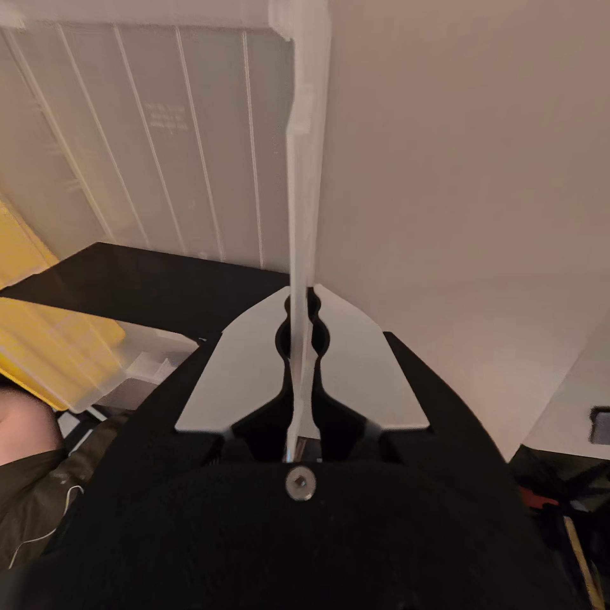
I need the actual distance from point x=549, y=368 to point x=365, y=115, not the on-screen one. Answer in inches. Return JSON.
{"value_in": 9.2}

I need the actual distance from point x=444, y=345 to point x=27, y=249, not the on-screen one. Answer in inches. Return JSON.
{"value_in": 13.9}

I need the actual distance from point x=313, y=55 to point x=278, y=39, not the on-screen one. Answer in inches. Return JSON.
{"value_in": 1.2}

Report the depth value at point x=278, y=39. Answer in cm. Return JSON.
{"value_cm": 11.8}

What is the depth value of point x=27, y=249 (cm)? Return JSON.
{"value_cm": 20.8}

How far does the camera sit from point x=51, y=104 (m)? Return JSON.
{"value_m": 0.161}

